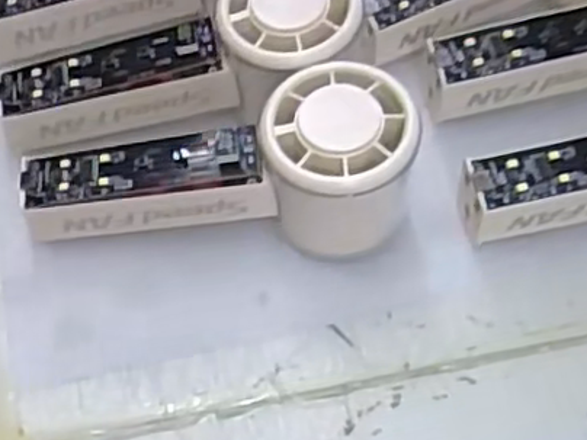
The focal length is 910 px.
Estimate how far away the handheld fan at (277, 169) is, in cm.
35.8
